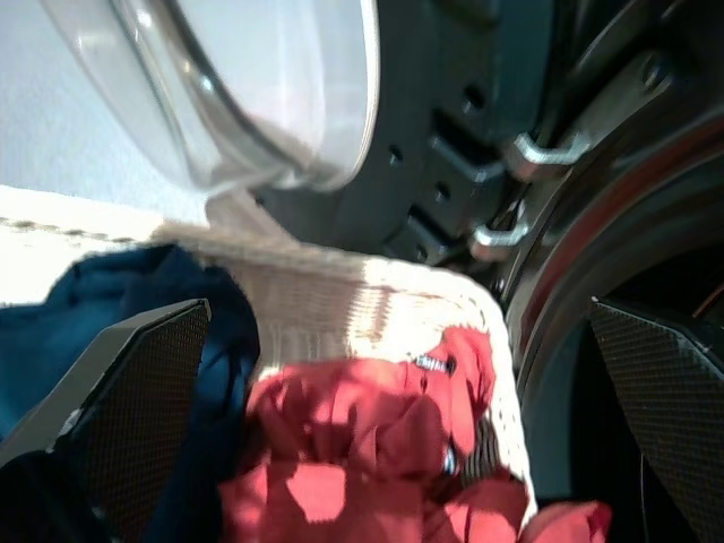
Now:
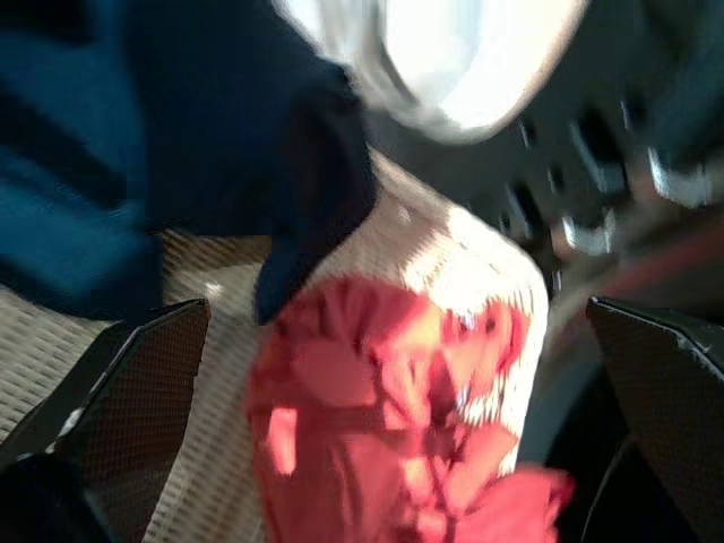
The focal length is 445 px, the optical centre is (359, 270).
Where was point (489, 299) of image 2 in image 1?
[440, 330]
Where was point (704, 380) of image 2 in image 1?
on the gripper
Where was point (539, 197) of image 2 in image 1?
[439, 217]
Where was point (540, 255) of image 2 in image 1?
[470, 271]
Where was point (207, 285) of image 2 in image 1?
hidden
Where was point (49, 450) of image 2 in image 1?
on the gripper
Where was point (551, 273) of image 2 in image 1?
[490, 284]
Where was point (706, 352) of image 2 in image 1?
on the gripper
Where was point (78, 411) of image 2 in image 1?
on the gripper
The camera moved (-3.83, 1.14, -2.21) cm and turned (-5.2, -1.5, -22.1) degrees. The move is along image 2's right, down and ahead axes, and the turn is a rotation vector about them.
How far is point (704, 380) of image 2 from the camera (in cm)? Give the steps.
In image 1: it moves with the camera, so can't triangulate
Depth ~ 6.8 cm
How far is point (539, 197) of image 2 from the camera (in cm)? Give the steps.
In image 1: (439, 217)
Lens distortion: small
Corrected for the turn = (439, 217) rotated by (5.2, 1.5, 22.1) degrees = (474, 213)
Parallax in x = 474 - 539 = -65 px
Pixels from centre = 474 - 359 = 115 px
Depth = (focal length * move right - pixels from centre * move ahead) / parallax = (445 * (-3.83) - 115 * (-2.21)) / (-65) = (-1704.35 - (-254.15)) / (-65) = -1450.2 / (-65) = 22.3 cm
